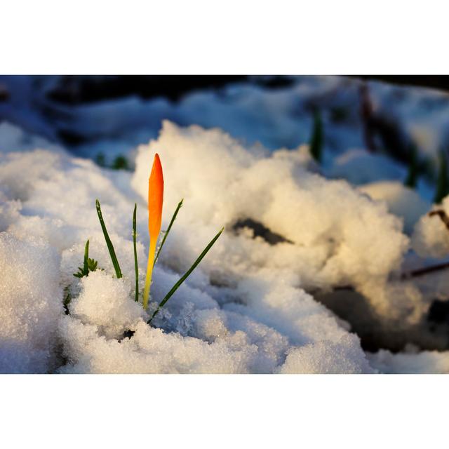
What's the depth to the small green sprout at pixel [109, 242]? -> 39.0 centimeters
Compute the norm of the vector from the small green sprout at pixel [109, 242] to the green leaf blade at pixel [186, 275]. -> 3.7 centimeters
distance camera the green shoot at pixel [135, 255] -> 39.6 centimeters
depth of the green leaf blade at pixel [186, 275] -> 39.6 centimeters
